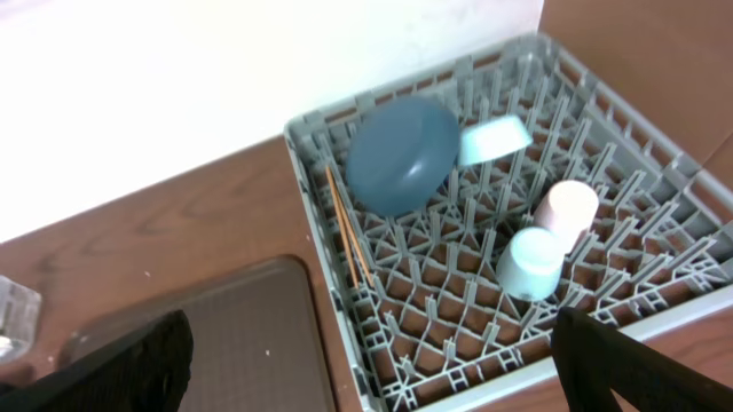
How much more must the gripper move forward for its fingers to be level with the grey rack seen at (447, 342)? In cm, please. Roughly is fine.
roughly 27 centimeters
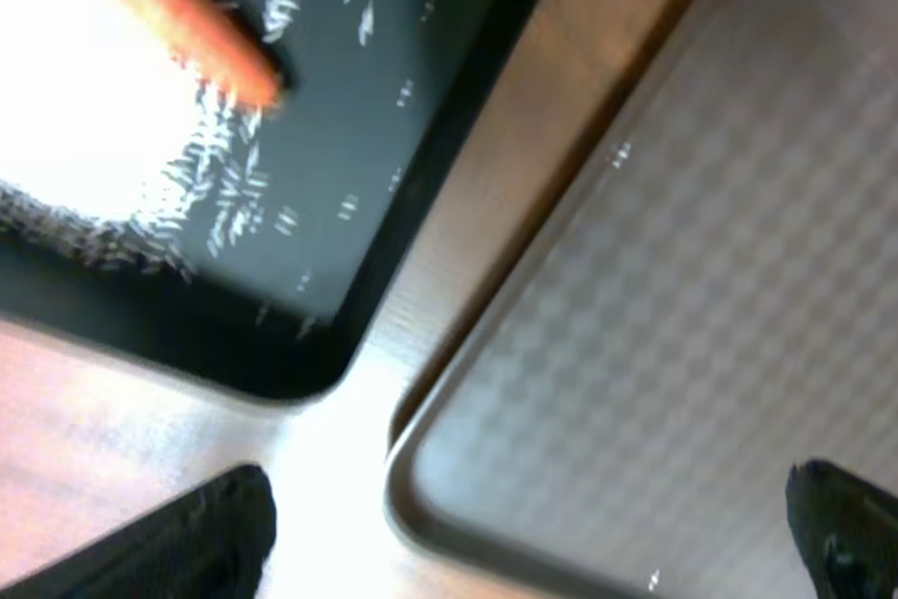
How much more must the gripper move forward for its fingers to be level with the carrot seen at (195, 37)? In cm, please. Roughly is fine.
roughly 11 centimeters
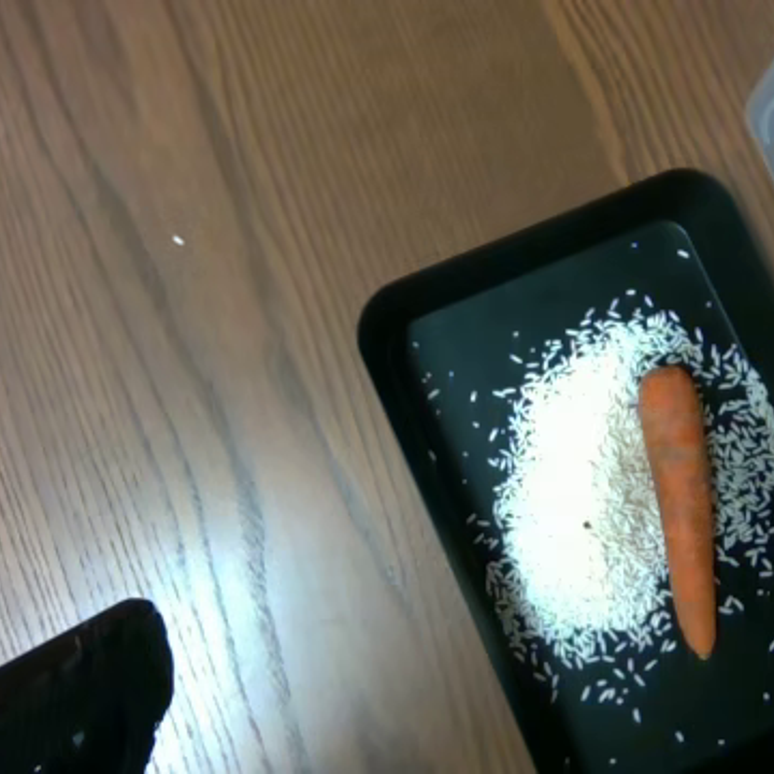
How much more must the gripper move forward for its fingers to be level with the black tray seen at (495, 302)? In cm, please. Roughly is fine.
roughly 27 centimeters
